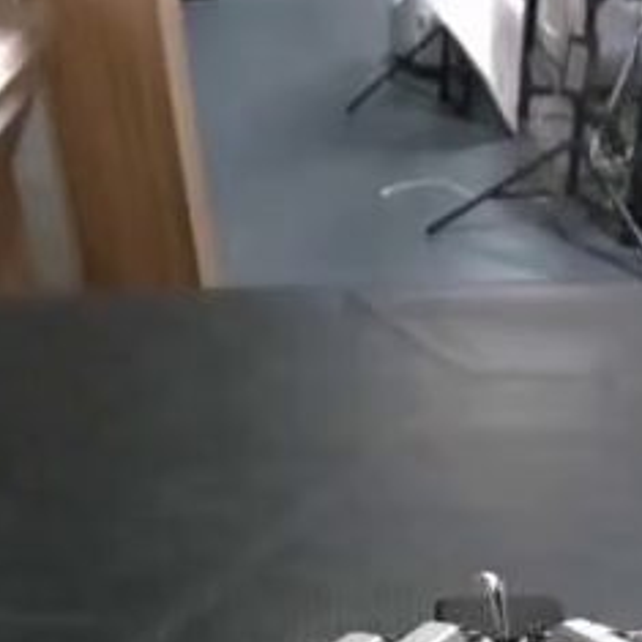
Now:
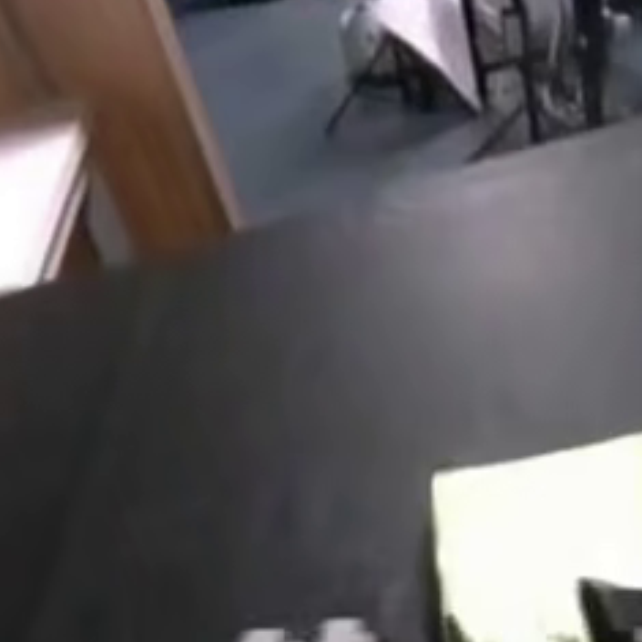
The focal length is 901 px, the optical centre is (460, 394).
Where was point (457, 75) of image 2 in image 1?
[501, 88]
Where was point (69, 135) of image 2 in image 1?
[6, 46]
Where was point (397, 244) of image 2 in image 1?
[399, 412]
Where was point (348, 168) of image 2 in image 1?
[361, 154]
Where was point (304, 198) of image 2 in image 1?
[306, 173]
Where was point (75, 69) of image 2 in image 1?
out of view
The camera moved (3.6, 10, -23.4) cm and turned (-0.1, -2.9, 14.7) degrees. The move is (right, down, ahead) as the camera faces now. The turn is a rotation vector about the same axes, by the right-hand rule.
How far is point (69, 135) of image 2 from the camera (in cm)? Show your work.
In image 1: (6, 46)
Lens distortion: small
Corrected for the turn = (6, 46) rotated by (0.1, 2.9, -14.7) degrees = (-10, 171)
Disparity in x = -10 - 69 = -79 px
Pixels from centre = -10 - 460 = -470 px
Depth = (focal length × move right - pixels from centre × move ahead) / disparity = (901 × 3.6 - (-470) × (-23.4)) / (-79) = (3243.6 - 10998) / (-79) = -7754.4 / (-79) = 98.2 cm
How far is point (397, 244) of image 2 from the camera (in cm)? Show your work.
In image 1: (399, 412)
Lens distortion: small
Corrected for the turn = (399, 412) rotated by (0.1, 2.9, -14.7) degrees = (451, 419)
Disparity in y = 419 - 244 = 175 px
Pixels from centre = 419 - 394 = 25 px
Depth = (focal length × move down - pixels from centre × move ahead) / disparity = (901 × 10 - 25 × (-23.4)) / 175 = (9010 - (-585)) / 175 = 9595 / 175 = 54.8 cm
